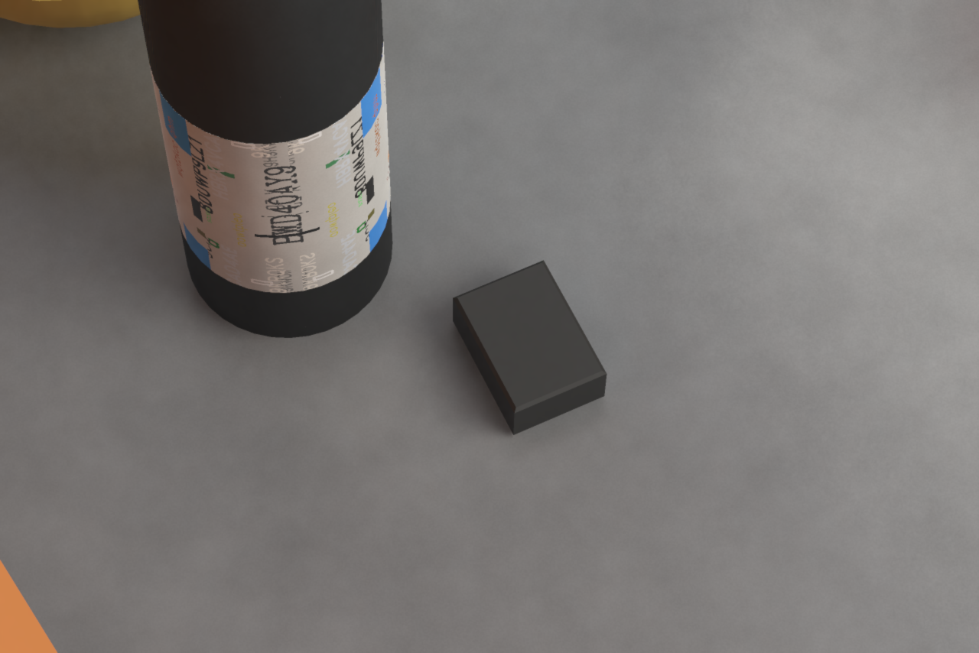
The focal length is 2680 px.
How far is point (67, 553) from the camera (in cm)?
107.8
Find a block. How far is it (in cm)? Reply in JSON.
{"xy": [528, 347], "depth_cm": 109.6}
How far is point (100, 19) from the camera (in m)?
1.139
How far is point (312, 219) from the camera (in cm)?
104.1
